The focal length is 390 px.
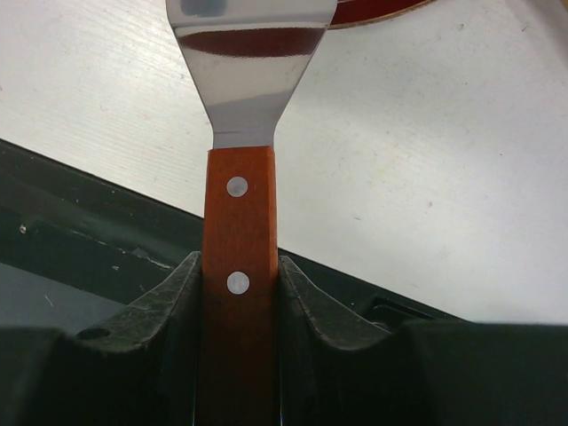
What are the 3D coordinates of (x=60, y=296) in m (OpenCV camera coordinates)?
(-0.228, 0.086, 0.372)

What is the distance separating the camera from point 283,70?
145mm

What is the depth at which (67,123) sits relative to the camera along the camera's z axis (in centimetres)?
27.4

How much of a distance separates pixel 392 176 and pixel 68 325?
1.188ft

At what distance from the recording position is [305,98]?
0.887 ft

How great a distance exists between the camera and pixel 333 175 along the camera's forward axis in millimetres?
304

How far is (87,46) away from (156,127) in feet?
0.23

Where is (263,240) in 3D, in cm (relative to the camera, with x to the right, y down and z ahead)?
(-0.7, 0.9, 12.1)

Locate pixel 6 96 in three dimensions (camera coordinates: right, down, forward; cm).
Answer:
(-20.3, -8.6, 26.1)

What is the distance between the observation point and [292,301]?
3.74 inches

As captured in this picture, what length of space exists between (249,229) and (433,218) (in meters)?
0.24

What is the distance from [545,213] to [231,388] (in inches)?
12.51

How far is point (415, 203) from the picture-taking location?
320mm

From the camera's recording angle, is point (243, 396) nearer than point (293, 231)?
Yes

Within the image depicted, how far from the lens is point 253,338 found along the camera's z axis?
0.359 feet

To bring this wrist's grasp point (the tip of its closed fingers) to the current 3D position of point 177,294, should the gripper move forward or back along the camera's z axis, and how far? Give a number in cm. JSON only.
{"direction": "back", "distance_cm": 5.3}

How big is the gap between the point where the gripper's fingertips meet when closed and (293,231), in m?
0.19

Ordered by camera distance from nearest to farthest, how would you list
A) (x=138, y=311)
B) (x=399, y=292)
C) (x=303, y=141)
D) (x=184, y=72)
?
(x=138, y=311) < (x=184, y=72) < (x=303, y=141) < (x=399, y=292)

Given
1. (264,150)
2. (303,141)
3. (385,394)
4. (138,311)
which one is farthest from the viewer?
(303,141)

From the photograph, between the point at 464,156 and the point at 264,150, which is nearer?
the point at 264,150

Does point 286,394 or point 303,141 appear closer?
point 286,394

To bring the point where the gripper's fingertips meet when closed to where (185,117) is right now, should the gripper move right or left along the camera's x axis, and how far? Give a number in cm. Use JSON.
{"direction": "left", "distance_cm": 5.5}

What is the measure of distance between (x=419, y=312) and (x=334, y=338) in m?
0.35

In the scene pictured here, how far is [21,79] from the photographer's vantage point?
0.836ft

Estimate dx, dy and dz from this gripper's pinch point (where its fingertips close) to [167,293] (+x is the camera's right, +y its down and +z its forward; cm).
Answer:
(-1.2, 0.3, -5.1)

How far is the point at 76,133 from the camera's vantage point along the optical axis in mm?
279

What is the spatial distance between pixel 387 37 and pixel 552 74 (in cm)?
11.2
